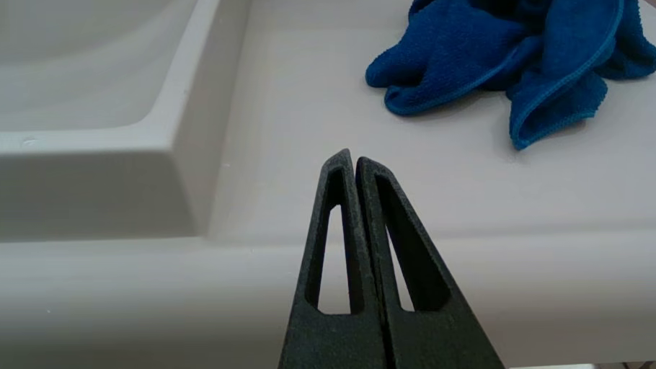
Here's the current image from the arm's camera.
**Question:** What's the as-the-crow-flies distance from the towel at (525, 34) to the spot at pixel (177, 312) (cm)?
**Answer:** around 28.4 centimetres

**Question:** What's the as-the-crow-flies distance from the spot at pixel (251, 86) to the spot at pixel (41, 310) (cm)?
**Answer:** around 19.5 centimetres

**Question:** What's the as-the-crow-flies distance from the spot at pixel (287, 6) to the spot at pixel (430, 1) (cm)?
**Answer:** around 13.9 centimetres

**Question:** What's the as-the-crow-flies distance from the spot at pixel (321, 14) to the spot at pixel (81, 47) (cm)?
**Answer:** around 24.3 centimetres

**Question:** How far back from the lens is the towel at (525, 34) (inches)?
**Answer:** around 12.7 inches

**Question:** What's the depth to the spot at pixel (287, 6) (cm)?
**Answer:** around 43.0 centimetres

